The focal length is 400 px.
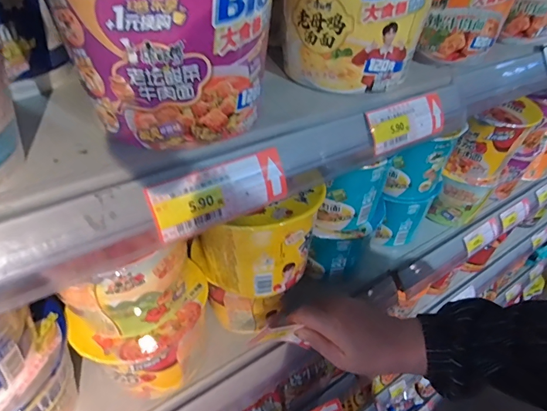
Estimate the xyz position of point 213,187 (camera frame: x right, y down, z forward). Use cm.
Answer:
(-3.8, -1.2, 26.1)

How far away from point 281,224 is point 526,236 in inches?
38.60

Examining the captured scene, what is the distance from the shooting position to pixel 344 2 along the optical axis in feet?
0.949

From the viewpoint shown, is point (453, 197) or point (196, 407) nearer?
point (196, 407)

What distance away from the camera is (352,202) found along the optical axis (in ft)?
1.488

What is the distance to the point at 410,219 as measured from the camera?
57.7 centimetres

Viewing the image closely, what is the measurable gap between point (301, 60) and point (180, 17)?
0.503 feet

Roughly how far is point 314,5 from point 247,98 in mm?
101

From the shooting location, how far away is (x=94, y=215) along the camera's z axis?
233mm

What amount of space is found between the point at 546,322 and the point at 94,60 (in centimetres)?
44.8

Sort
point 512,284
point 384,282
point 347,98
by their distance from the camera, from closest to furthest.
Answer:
point 347,98 < point 384,282 < point 512,284

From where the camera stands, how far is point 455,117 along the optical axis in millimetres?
381

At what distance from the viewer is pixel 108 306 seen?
336 millimetres

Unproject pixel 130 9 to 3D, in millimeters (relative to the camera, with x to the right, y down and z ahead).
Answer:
(-71, -97, 201)

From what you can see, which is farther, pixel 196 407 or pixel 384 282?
pixel 384 282

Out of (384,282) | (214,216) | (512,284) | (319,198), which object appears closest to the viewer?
(214,216)

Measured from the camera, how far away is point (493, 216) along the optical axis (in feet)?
2.224

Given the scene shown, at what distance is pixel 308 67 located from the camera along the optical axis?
337mm

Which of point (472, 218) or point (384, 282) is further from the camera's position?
point (472, 218)

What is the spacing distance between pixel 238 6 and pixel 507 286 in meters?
1.374

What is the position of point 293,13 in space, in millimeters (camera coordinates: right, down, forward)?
(17, -155, 319)

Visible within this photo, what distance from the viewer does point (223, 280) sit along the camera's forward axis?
407 mm

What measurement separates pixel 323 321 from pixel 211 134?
26.1cm
